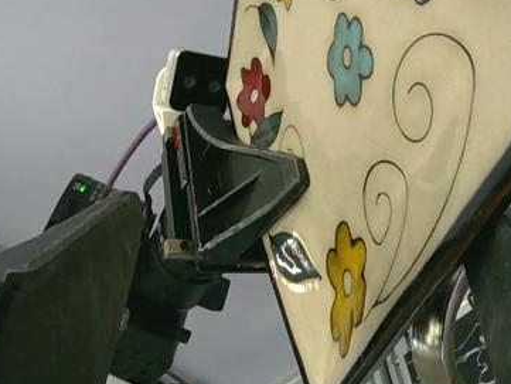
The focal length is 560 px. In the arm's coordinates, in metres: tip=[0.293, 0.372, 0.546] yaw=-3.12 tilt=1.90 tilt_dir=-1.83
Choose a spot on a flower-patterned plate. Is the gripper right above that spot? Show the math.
Flower-patterned plate: at (429, 19)
Going straight down, the gripper lands at: (388, 300)
Offset right in the picture ≈ 0.055 m
Offset up in the picture ≈ 0.013 m
Picture right, in the arm's axes = (cos(yaw), sin(yaw)) = (cos(-3.12), sin(-3.12)) = (-1.000, -0.022)
Picture up, in the arm's axes = (-sin(yaw), cos(yaw)) = (0.022, -1.000)
Move = offset right · picture right + offset up · picture up = 0.055 · (-1.000, -0.022) + 0.013 · (0.022, -1.000) = (-0.055, -0.014) m
New position = tip + move = (0.293, 0.372) + (-0.055, -0.014) = (0.238, 0.358) m
Length of the move = √((-0.055)² + (-0.014)²) = 0.057 m
Lined up (within 0.02 m)? 0.057 ≥ 0.02, so no
